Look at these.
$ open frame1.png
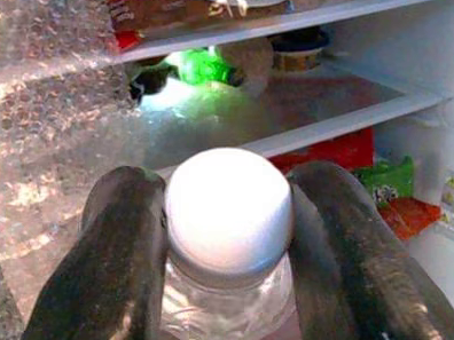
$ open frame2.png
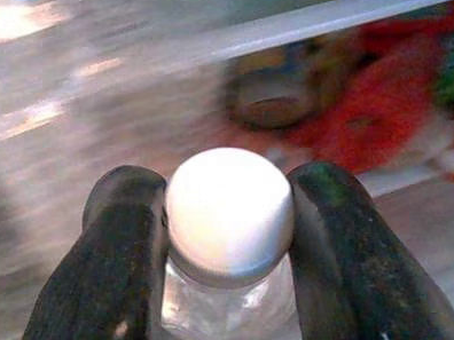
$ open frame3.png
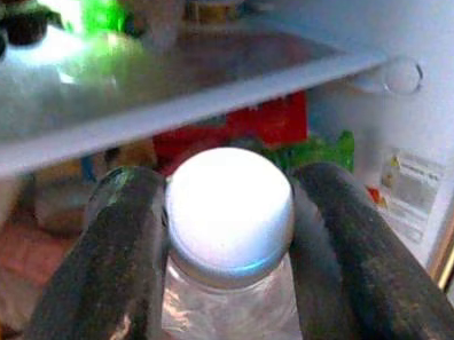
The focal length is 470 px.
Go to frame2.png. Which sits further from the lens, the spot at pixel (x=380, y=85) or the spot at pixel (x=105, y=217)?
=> spot at pixel (x=380, y=85)
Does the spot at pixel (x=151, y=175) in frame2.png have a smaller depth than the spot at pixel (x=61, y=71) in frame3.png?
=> Yes
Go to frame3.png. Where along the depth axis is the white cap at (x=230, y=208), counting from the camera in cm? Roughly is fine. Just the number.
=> 9
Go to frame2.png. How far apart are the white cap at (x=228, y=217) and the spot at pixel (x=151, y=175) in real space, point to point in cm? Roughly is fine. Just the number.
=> 2
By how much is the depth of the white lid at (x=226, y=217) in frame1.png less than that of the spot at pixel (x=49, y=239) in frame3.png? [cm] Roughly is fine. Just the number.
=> 38
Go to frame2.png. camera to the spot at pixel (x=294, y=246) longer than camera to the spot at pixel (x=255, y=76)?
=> No
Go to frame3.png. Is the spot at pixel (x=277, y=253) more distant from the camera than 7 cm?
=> Yes
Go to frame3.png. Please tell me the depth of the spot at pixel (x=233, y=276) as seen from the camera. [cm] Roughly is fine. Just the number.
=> 9
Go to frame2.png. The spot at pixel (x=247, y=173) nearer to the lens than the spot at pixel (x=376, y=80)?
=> Yes
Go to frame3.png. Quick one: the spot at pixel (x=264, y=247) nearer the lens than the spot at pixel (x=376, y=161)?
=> Yes
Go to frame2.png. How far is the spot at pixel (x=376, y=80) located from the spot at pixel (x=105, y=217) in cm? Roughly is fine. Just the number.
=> 44
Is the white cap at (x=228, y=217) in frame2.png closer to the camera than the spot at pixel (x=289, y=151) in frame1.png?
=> Yes
